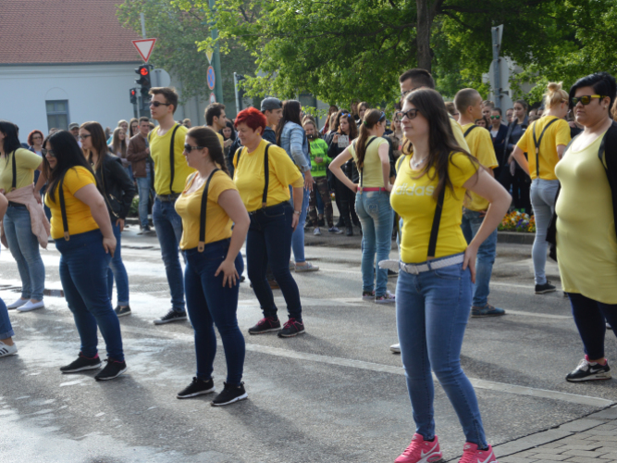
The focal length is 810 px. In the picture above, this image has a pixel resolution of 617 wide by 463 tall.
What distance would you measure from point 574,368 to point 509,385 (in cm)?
62

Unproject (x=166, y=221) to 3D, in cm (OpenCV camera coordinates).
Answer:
(-136, -9, 780)

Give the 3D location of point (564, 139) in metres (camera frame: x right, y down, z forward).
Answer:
(2.42, -0.87, 7.62)

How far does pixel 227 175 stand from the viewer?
529 centimetres

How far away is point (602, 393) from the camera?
504 centimetres

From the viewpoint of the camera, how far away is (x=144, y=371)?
6.18 meters

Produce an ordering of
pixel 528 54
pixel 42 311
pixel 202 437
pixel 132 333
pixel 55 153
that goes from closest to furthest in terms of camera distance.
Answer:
pixel 202 437 → pixel 55 153 → pixel 132 333 → pixel 42 311 → pixel 528 54

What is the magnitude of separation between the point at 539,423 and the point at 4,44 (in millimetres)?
47742

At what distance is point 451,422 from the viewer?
15.4 ft

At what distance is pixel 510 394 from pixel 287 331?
7.98ft

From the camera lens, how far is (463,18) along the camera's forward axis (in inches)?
812

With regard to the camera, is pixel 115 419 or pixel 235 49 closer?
pixel 115 419

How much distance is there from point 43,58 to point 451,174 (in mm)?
47290

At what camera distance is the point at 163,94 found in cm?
758

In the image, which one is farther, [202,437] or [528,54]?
[528,54]

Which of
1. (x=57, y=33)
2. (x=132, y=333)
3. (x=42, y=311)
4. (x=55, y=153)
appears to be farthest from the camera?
(x=57, y=33)

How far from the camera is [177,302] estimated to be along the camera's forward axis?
26.3 feet

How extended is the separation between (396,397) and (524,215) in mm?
8178

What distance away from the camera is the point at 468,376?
5532 millimetres

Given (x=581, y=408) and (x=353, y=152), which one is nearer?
(x=581, y=408)

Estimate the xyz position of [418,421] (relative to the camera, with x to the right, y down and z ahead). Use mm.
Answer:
(547, 945, 4026)

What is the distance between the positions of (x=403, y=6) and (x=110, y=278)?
1573cm

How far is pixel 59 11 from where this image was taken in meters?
49.8
